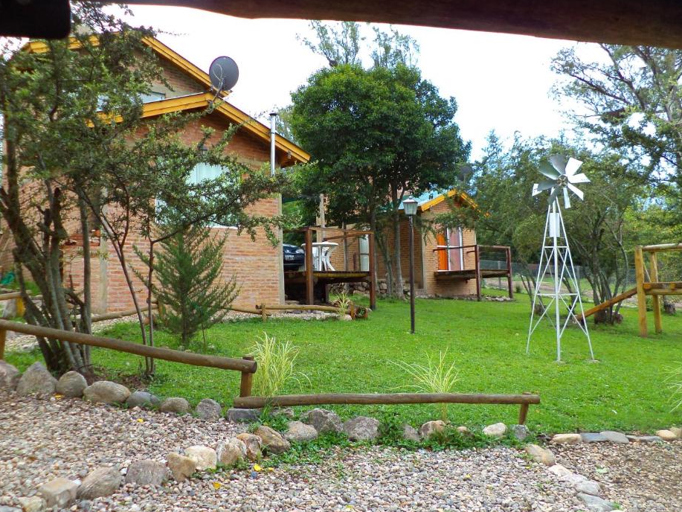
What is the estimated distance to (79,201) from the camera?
5898 mm

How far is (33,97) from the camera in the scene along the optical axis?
492 cm

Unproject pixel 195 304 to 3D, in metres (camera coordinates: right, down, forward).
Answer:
(-2.14, 0.71, 8.31)

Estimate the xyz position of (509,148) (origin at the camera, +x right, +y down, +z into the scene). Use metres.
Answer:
(4.59, -2.94, 15.46)

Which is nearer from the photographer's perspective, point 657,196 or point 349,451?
point 349,451

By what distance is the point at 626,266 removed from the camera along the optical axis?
1471 centimetres

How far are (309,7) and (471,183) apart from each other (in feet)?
58.4

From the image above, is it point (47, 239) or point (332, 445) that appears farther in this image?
point (47, 239)

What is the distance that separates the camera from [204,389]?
6.29 metres

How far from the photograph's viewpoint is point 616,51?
20.4 m

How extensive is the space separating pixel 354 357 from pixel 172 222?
11.9 ft

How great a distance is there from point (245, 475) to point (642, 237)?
607 inches

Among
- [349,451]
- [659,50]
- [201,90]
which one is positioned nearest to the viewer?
[349,451]

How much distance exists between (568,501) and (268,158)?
38.8 feet

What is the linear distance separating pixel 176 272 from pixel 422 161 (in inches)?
534

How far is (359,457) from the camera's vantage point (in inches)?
187

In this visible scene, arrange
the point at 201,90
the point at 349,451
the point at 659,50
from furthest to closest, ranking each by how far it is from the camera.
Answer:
the point at 659,50
the point at 201,90
the point at 349,451

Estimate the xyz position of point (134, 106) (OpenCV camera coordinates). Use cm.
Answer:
(-211, -153, 573)

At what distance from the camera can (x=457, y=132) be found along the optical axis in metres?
20.4

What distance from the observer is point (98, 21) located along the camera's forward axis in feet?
17.7

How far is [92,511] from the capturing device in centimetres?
348

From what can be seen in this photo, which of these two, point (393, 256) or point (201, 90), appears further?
point (393, 256)

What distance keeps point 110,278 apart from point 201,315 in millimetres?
4174
